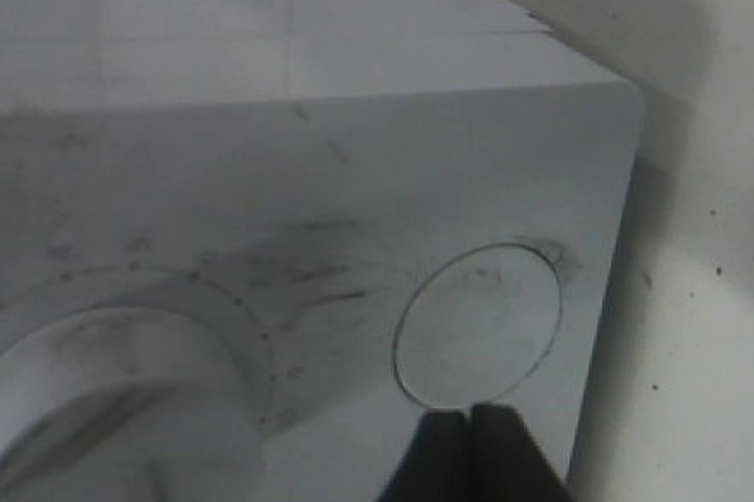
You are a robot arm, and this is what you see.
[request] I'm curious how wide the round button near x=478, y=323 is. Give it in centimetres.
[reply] Around 3.6 centimetres, I'd say.
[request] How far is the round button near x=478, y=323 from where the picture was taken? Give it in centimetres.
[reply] I'd say 15.7 centimetres.
